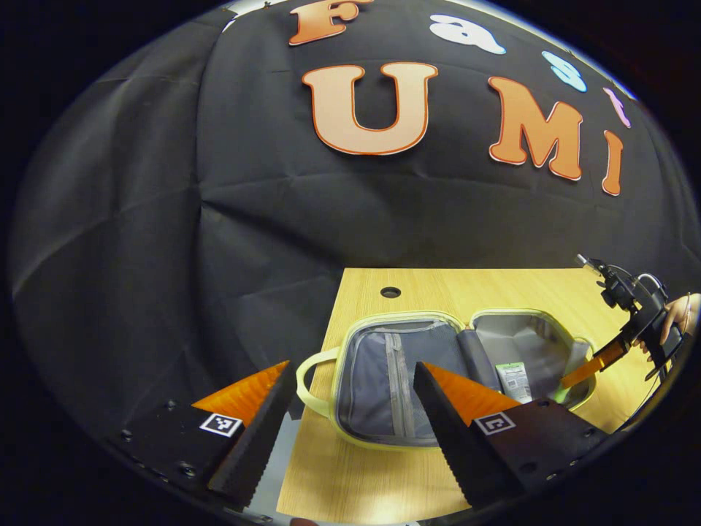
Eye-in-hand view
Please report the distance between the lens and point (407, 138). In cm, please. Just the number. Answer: 50.6
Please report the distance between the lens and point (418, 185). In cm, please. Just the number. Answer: 59.6
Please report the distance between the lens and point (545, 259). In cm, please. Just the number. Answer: 65.2
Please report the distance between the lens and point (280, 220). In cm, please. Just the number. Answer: 66.7
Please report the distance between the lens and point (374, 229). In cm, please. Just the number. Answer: 69.0
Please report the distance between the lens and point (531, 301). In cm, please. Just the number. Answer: 55.2
